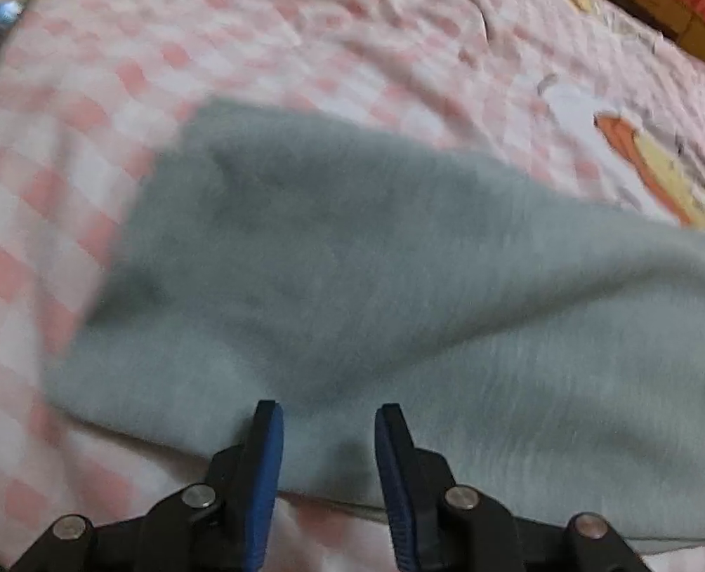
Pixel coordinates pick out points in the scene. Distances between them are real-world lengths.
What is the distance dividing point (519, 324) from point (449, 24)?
12.70 inches

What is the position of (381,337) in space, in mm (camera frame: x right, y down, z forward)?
(9, 17, 139)

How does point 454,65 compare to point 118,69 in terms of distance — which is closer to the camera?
point 118,69

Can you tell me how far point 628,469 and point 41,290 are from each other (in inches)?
9.39

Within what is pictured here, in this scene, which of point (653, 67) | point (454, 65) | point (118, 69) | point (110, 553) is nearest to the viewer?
point (110, 553)

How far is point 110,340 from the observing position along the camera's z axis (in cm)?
11.7

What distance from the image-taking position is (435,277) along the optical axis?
0.147 m

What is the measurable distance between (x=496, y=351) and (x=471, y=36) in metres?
0.325

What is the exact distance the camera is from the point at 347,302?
13.9cm

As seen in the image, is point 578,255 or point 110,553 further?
point 578,255

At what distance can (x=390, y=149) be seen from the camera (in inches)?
6.12

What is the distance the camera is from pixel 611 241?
0.549 ft

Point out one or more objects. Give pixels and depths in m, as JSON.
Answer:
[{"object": "pink checked bedsheet", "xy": [273, 20], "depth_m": 0.261}, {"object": "grey pants", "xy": [413, 309], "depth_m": 0.143}]

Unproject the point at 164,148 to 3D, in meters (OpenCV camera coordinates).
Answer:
(-0.071, -0.053, 0.148)

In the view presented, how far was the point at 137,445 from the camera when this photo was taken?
114 mm

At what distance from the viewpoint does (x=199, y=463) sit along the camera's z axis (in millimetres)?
117

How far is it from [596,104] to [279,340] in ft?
1.294

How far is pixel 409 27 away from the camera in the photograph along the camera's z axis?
32.7cm
